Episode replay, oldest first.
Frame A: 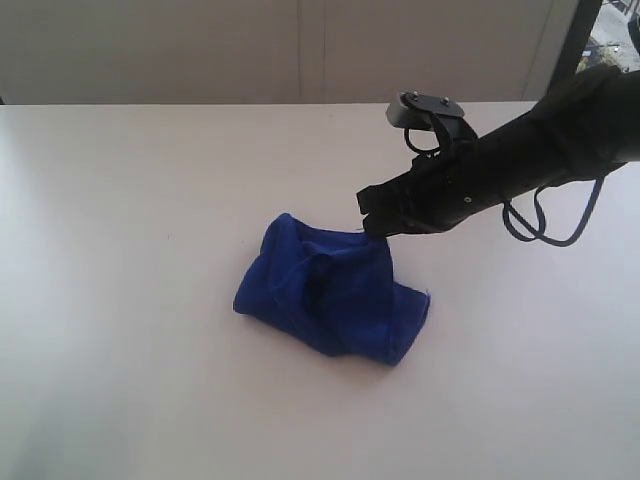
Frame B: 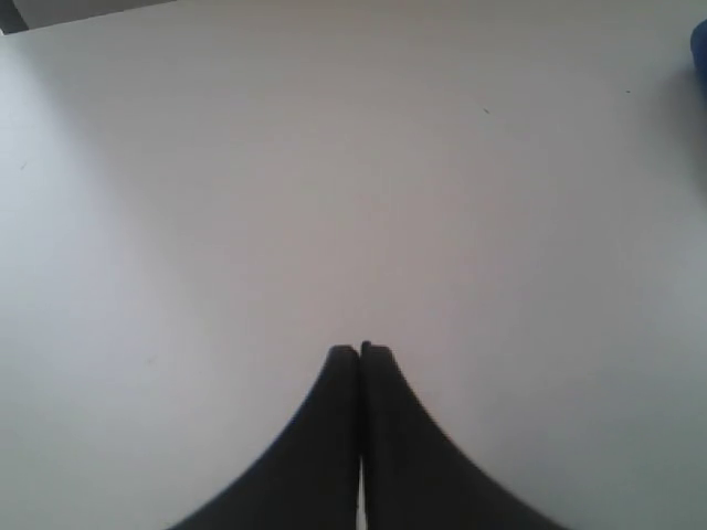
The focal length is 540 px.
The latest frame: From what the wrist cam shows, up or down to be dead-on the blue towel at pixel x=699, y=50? Up.
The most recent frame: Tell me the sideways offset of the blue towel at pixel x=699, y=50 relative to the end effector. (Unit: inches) Right 9.3 inches.
